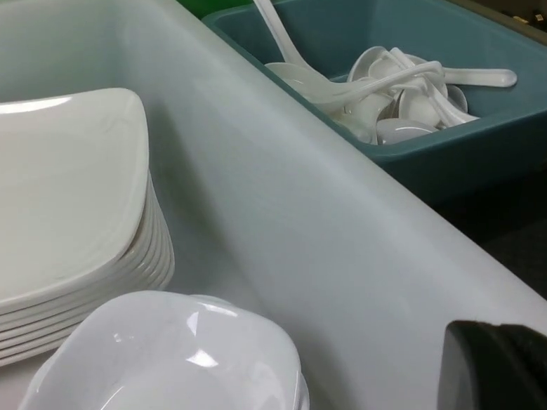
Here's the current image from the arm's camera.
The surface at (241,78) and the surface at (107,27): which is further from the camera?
the surface at (107,27)

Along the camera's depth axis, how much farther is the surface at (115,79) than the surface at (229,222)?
approximately 5.3 inches

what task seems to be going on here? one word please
sorting

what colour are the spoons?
the spoons are white.

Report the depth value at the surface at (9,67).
approximately 21.0 inches

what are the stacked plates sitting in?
a pale plastic bin

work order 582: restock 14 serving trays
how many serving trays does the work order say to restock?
it says to restock 14 serving trays.

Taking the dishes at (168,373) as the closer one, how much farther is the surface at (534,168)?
approximately 7.4 inches

